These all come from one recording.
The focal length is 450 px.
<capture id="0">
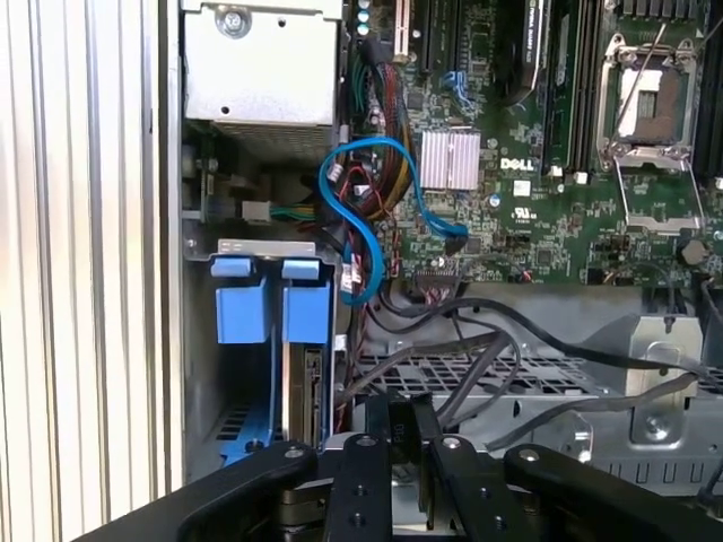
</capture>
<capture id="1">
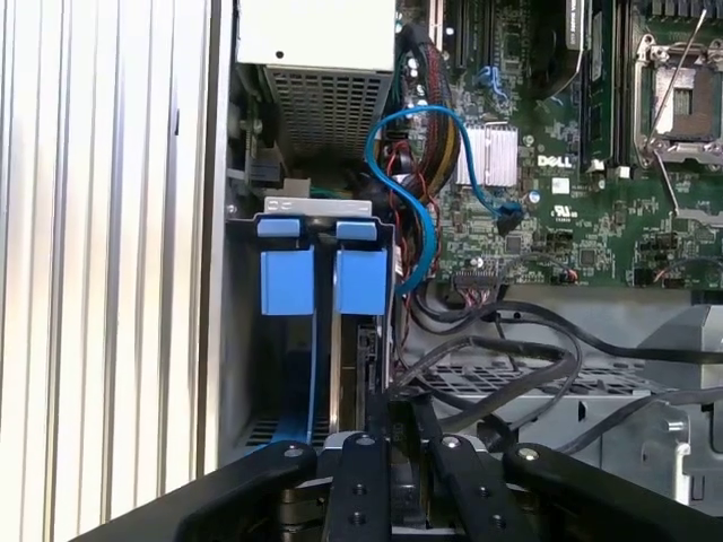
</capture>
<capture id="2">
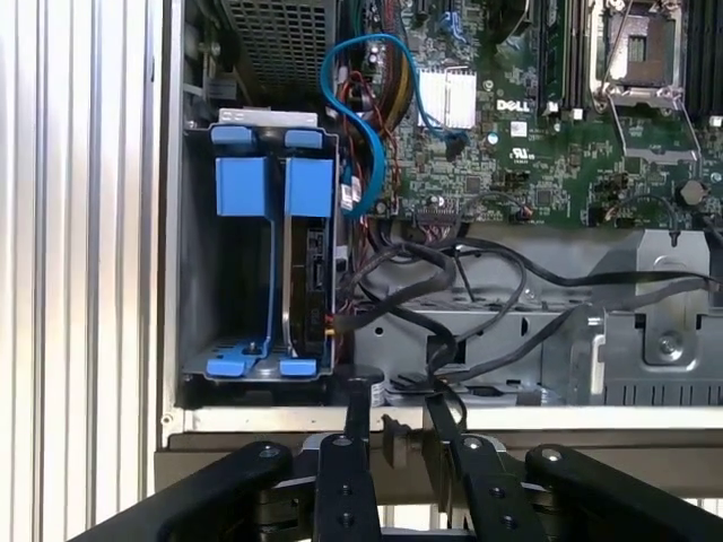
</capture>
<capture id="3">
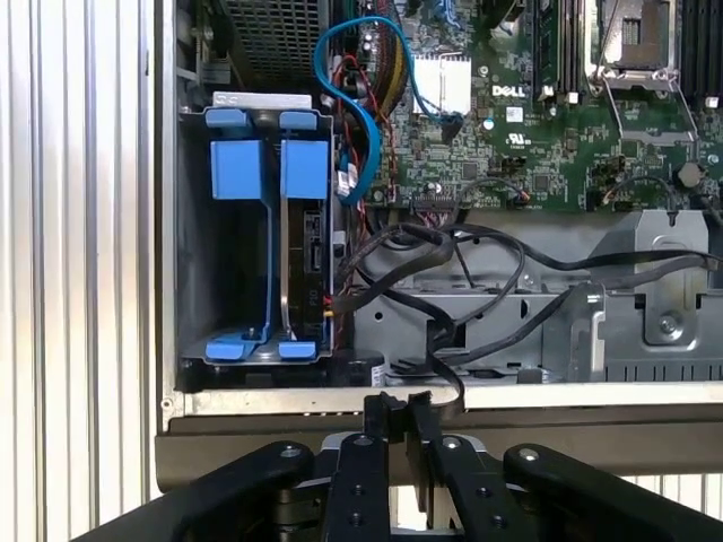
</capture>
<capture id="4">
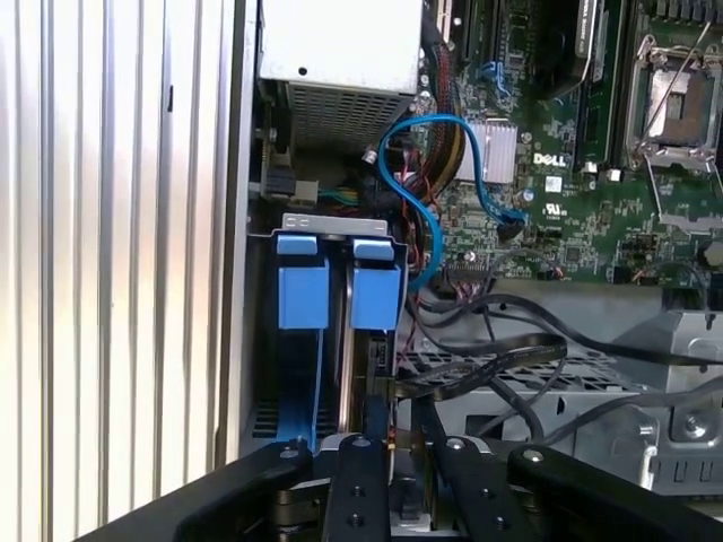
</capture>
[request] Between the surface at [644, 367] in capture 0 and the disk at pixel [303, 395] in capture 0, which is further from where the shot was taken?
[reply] the surface at [644, 367] in capture 0
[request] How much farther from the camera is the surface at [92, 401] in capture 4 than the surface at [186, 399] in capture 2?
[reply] 12.8 centimeters
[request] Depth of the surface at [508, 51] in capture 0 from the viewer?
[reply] 28.6 centimeters
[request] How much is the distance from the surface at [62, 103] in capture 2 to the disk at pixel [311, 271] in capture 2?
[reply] 26.9 centimeters
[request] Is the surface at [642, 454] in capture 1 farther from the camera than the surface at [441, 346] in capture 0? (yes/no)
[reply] no
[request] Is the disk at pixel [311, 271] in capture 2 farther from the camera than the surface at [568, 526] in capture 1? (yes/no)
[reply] yes
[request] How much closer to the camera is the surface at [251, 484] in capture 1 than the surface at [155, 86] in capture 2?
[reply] 24.9 centimeters
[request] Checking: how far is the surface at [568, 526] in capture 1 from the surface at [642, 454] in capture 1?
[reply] 15.8 centimeters
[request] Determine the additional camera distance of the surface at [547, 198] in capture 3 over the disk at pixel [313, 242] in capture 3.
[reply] 14.5 centimeters
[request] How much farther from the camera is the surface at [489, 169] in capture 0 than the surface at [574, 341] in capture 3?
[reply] 10.9 centimeters
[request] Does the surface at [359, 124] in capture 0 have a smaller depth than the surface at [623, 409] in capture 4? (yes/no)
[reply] no
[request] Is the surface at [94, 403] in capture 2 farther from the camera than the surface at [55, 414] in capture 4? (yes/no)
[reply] no
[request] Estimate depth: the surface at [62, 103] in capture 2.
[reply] 33.2 centimeters
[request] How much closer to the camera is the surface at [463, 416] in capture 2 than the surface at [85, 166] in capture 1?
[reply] 12.4 centimeters
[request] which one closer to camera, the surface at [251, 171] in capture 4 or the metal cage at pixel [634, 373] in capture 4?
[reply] the surface at [251, 171] in capture 4
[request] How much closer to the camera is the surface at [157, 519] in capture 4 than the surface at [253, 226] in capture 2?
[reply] 25.8 centimeters
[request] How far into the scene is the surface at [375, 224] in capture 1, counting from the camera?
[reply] 18.5 centimeters
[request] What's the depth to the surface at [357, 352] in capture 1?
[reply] 18.8 centimeters
